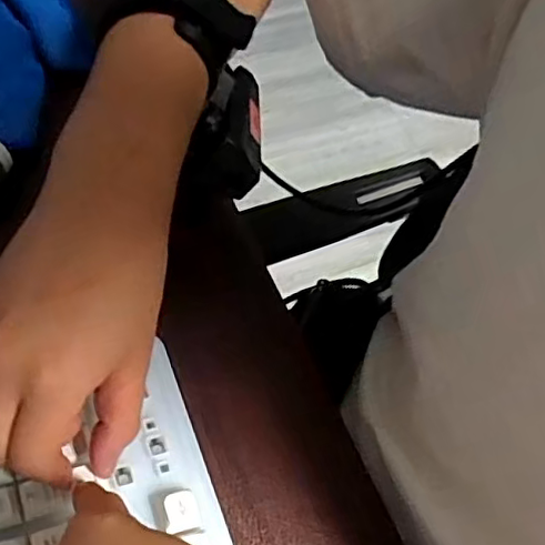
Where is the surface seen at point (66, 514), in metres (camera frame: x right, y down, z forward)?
(-0.089, 0.105, 0.260)

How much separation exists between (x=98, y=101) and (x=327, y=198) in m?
0.31

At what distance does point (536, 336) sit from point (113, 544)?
6.27 inches

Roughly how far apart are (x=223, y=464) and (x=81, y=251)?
0.13 m

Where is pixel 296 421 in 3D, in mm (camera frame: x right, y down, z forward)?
(12, 80, 345)

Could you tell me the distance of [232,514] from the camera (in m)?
0.29

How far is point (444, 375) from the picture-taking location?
11.64 inches

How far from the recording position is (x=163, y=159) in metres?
0.26

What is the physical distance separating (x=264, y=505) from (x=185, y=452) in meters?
0.05

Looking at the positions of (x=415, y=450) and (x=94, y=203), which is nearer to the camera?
(x=94, y=203)

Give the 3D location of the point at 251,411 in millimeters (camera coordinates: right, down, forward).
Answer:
(-12, 72, 331)

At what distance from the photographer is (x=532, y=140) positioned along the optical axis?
252 mm

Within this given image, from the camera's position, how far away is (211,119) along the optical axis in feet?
1.07

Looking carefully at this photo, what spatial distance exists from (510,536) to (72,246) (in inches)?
7.75

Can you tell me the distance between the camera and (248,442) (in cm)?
31.8

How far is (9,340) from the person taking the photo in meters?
0.22

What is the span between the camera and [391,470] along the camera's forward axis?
1.146ft

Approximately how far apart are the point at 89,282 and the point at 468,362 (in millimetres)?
155

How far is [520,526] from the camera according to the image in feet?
0.81
